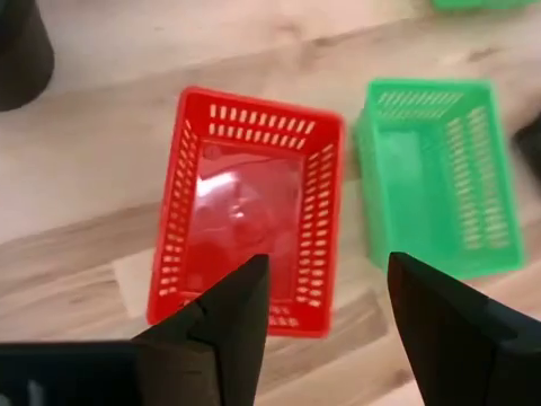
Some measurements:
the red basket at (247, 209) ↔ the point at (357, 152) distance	11 cm
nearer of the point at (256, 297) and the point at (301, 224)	the point at (256, 297)
